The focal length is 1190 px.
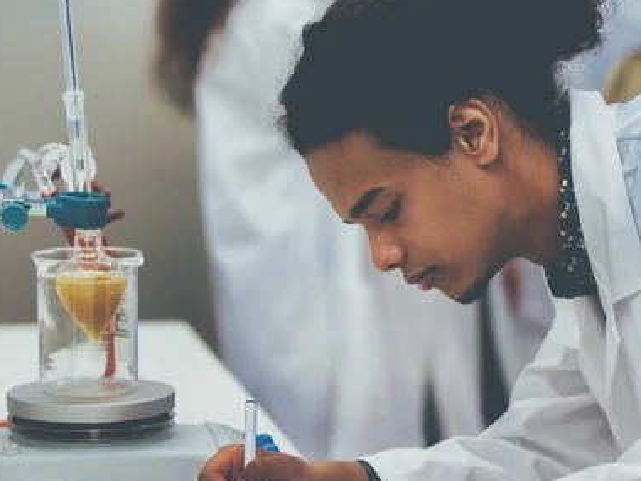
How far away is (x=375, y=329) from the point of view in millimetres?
2886

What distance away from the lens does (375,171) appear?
4.18 ft

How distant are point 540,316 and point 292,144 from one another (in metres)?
1.74

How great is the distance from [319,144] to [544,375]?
453mm

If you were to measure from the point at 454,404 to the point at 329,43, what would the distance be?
5.72 ft

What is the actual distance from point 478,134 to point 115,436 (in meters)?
0.49

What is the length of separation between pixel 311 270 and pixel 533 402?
1424mm

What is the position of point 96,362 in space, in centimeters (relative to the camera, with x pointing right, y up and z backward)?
(-25, -14, -134)

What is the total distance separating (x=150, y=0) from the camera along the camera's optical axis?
2.88 m

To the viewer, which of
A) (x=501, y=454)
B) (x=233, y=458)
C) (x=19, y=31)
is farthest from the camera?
(x=19, y=31)

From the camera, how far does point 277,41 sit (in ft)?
9.52

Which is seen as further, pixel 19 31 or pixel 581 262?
pixel 19 31

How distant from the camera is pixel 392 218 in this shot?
1.31 m

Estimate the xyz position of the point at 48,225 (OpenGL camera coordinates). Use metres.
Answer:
(-0.64, 0.04, -2.85)

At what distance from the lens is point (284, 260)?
2855mm

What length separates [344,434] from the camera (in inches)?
114

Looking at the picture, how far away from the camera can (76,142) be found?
122 centimetres

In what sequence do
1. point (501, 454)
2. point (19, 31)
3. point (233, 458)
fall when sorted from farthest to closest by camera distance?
point (19, 31)
point (501, 454)
point (233, 458)

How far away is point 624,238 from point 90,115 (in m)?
1.91

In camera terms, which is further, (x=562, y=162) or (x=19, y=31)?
(x=19, y=31)

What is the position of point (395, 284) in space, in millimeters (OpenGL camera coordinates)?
(182, -106, -2879)

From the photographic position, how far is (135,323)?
1.38m
